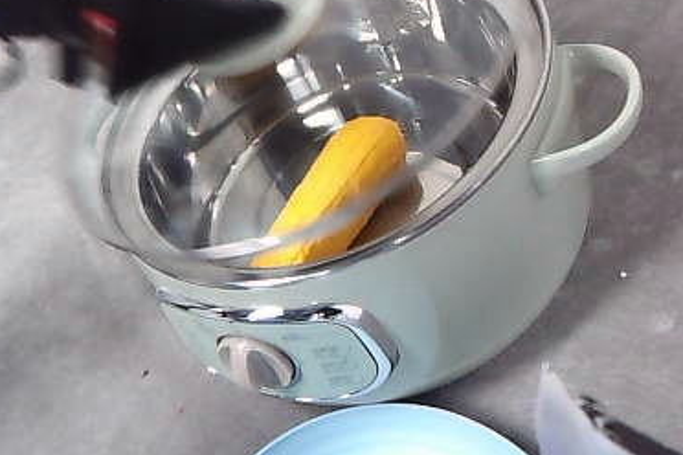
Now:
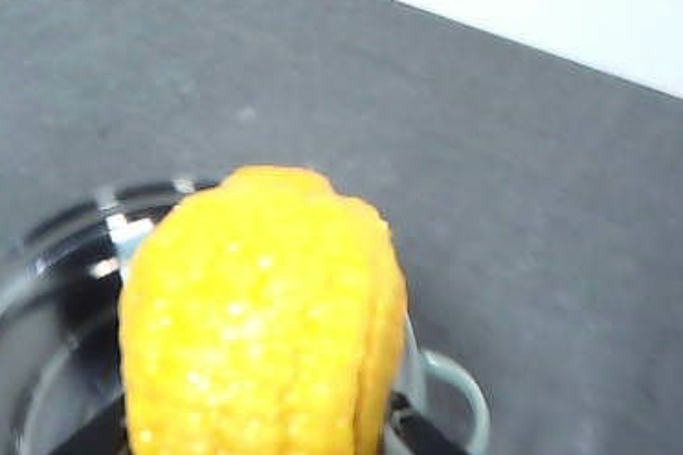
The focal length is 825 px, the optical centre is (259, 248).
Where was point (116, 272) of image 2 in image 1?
[272, 59]
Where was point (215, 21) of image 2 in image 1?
out of view
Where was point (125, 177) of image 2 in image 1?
hidden
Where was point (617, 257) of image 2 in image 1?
out of view
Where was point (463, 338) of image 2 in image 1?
[679, 87]
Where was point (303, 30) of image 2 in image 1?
out of view
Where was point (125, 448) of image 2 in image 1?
on the gripper
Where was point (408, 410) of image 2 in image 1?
on the gripper
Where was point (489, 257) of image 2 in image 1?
out of view
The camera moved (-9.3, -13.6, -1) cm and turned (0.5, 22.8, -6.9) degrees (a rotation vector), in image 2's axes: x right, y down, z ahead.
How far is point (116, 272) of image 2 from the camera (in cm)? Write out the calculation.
Match in image 1: (272, 59)
Lens distortion: small
With the camera's turn undone = (272, 59) rotated by (-0.5, -22.8, 6.9) degrees = (-46, 36)
Shift in y = 36 − 272 = -236 px
Pixels from centre = 36 − 248 = -212 px
Depth = (focal length × move down − pixels from centre × move ahead) ÷ shift = (825 × (-13.6) − (-212) × (-1)) ÷ (-236) = (-11220 − 212) ÷ (-236) = -11432 ÷ (-236) = 48.4 cm
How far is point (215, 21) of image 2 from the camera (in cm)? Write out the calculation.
Match in image 1: out of view, so can't triangulate
Estimated depth ≈ 78.9 cm
